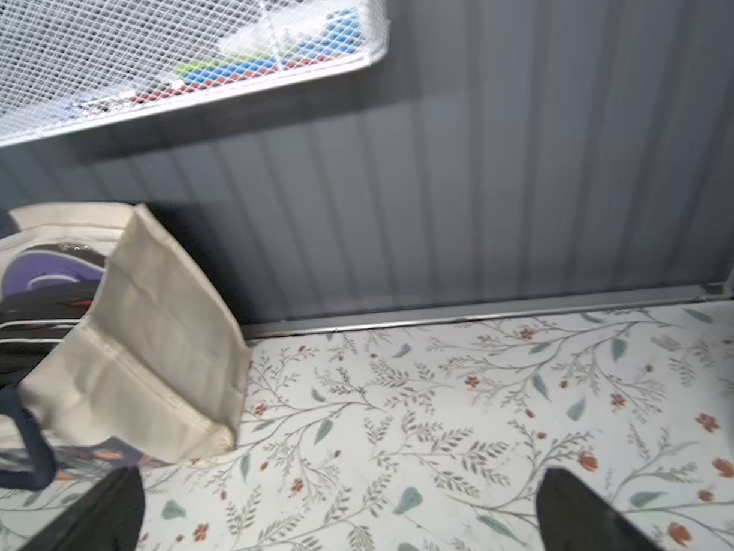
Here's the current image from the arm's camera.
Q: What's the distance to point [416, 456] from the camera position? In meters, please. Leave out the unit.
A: 0.439
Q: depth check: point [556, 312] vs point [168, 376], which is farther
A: point [556, 312]
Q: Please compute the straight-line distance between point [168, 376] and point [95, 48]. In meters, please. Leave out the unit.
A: 0.278
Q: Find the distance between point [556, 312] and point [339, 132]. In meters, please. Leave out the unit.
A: 0.347
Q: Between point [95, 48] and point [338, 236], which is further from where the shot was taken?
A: point [338, 236]
